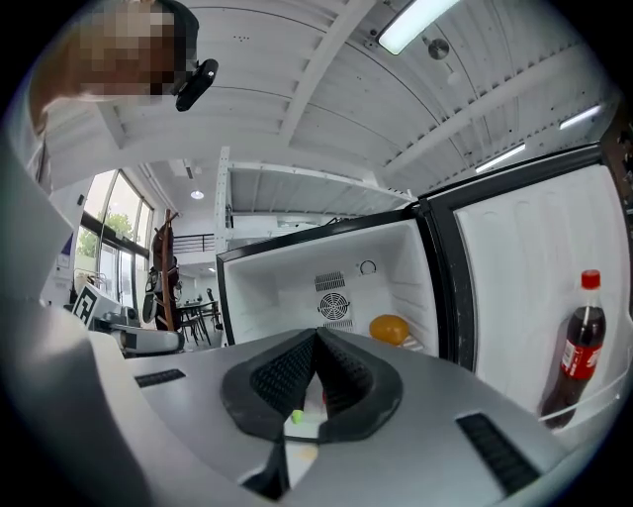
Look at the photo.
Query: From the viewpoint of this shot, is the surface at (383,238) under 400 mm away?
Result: Yes.
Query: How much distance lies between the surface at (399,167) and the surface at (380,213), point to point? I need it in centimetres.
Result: Roughly 278.1 cm.
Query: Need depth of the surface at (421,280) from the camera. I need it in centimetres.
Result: Roughly 22.6 cm.
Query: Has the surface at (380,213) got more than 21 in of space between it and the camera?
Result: No.
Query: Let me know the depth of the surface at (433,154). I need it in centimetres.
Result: Roughly 204.3 cm.
